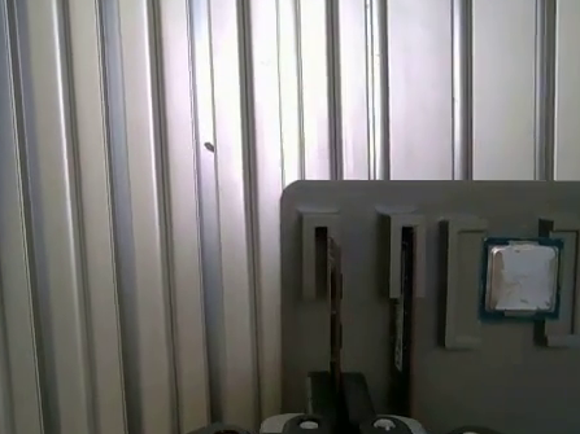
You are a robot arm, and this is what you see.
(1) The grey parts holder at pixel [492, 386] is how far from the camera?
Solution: Roughly 23.2 centimetres from the viewpoint.
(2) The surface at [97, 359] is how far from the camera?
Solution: Roughly 23.5 centimetres from the viewpoint.
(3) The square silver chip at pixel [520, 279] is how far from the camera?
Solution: Roughly 22.0 centimetres from the viewpoint.
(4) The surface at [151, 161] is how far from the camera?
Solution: Roughly 23.3 centimetres from the viewpoint.
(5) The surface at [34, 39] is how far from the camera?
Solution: Roughly 23.0 centimetres from the viewpoint.
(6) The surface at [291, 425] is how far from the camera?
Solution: Roughly 11.7 centimetres from the viewpoint.
